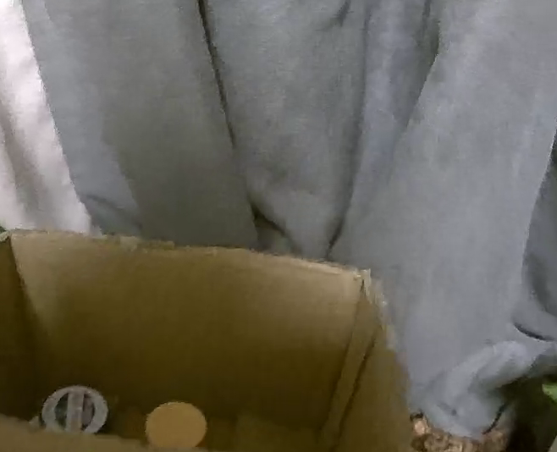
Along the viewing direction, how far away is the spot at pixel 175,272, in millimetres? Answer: 305 mm.
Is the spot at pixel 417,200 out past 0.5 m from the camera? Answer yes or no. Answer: No.
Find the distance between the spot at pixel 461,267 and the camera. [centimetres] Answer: 27.1 cm.
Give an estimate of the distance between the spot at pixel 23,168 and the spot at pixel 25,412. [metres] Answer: 0.174 m.
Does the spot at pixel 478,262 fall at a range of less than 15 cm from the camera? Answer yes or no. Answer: No.
